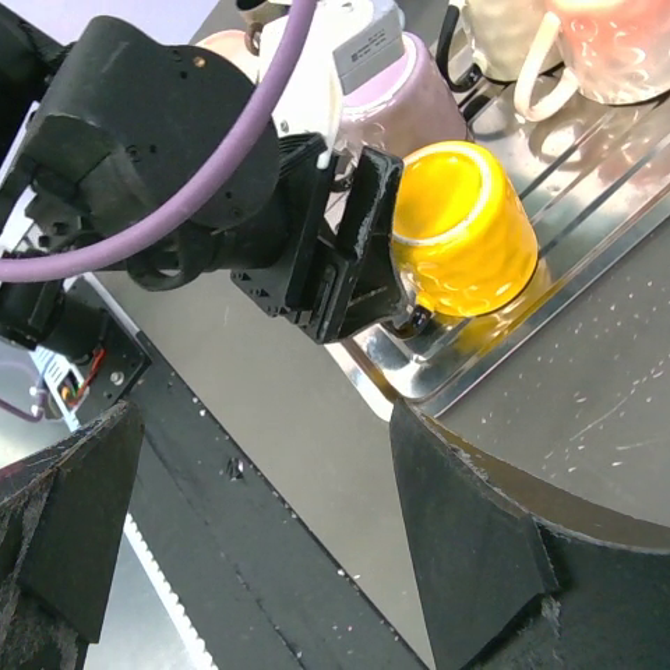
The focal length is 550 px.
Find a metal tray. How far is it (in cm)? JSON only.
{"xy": [600, 173], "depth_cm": 36.1}
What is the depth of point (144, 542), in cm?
46.1
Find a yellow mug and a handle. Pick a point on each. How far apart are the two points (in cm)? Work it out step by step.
Yellow mug: at (466, 250), depth ≈ 31.1 cm
Handle: at (535, 112), depth ≈ 38.7 cm
Difference across the image ≈ 13.5 cm
Depth difference = 38.7 - 31.1 = 7.6 cm
Distance = √(difference across the image² + depth difference²) = √(13.5² + 7.6²) = 15.5 cm
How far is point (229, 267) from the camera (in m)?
0.265
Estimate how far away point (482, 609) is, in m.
0.085
